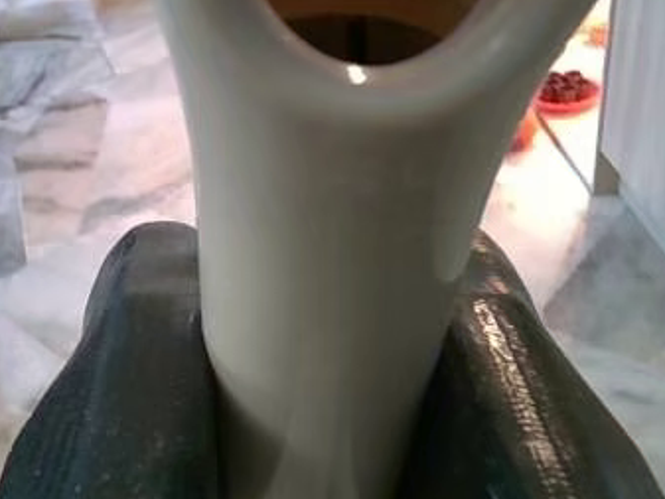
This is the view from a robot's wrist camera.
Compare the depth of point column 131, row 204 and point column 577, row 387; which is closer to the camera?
It's point column 577, row 387.
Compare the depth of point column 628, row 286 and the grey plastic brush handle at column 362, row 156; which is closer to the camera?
It's the grey plastic brush handle at column 362, row 156.
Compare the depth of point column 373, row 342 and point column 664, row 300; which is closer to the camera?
It's point column 373, row 342.
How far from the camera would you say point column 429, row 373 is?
0.073 m, roughly.
